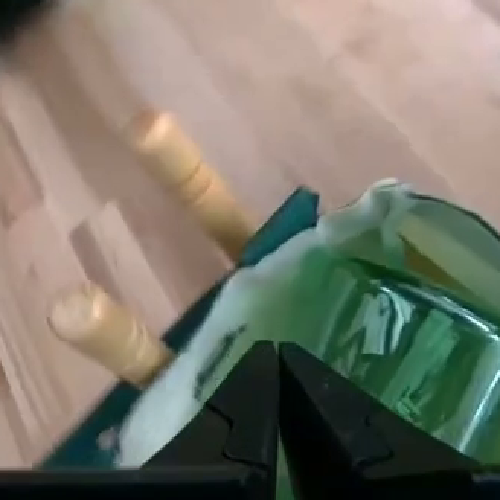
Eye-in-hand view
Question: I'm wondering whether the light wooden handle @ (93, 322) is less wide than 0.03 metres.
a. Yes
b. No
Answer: a

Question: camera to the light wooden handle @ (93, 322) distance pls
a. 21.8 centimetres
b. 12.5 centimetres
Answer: b

